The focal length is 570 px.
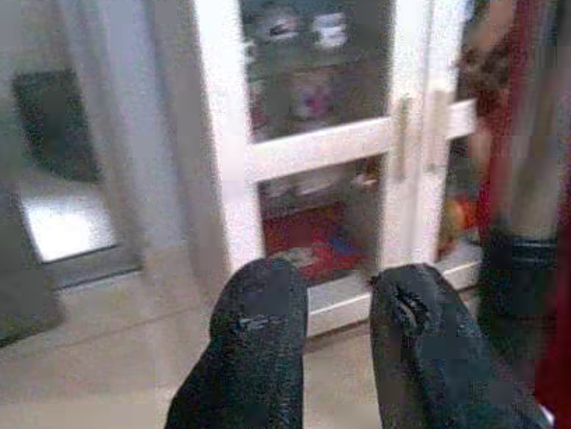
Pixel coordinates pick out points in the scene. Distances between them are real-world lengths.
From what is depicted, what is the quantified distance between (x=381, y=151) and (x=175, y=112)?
0.359 metres

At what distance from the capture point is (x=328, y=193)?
1040 mm

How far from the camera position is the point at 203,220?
1.028 m

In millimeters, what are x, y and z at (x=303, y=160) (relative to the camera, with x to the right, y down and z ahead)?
(28, -83, 889)

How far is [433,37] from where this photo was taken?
2.833ft

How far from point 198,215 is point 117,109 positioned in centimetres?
25.7

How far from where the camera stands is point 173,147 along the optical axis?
1.114 m

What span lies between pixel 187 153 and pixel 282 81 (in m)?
0.207

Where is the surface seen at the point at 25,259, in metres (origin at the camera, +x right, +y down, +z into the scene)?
(-0.467, 0.081, 1.028)

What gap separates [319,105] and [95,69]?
434 mm

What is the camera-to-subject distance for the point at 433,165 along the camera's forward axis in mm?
976

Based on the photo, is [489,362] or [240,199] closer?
[489,362]

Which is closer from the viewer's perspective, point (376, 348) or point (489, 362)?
point (489, 362)

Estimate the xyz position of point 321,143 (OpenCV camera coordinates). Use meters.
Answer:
(0.056, -0.109, 0.889)

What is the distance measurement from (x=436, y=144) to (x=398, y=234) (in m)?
0.181

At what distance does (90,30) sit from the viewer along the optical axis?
1.015 m

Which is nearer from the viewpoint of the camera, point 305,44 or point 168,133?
point 305,44

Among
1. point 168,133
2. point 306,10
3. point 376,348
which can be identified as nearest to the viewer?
point 376,348

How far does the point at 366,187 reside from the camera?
1.022m

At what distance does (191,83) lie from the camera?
0.829 m

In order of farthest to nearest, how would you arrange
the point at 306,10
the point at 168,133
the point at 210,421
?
the point at 168,133
the point at 306,10
the point at 210,421

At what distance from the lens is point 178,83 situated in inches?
35.66

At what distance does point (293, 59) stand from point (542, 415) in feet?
2.861
